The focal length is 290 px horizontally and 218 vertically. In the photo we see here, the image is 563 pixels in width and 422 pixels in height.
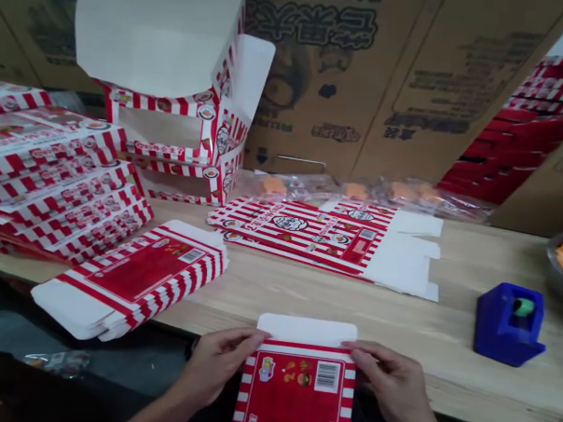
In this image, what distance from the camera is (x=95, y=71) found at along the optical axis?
2.067 feet

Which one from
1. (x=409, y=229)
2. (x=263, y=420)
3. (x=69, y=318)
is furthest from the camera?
(x=409, y=229)

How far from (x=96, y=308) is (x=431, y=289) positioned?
1.785ft

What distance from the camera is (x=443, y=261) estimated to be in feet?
1.97

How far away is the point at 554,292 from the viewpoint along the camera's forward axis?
1.811ft

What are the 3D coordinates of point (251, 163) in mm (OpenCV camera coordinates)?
(-89, -176, 903)

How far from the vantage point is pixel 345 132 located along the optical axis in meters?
0.77

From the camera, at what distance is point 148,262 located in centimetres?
45.1

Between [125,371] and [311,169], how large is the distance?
1.08 metres

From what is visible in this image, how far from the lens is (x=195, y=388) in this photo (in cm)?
24.8

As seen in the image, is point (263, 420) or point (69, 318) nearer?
point (263, 420)

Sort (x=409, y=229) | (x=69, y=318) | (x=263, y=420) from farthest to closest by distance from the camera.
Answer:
(x=409, y=229) > (x=69, y=318) > (x=263, y=420)

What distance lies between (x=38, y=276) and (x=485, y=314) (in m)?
0.76

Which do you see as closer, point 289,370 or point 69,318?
point 289,370

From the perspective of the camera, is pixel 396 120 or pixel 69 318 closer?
pixel 69 318

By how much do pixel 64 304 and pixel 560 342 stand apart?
75.3 cm

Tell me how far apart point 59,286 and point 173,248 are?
17.5 centimetres

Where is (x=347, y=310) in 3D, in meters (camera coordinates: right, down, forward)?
(0.108, 0.214, 0.452)

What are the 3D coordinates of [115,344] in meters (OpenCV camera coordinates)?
(-0.611, 0.647, 0.950)

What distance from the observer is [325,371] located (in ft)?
0.99

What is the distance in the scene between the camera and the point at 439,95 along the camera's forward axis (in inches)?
26.13

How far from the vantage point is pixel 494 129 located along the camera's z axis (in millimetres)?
801

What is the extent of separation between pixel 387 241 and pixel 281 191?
291mm
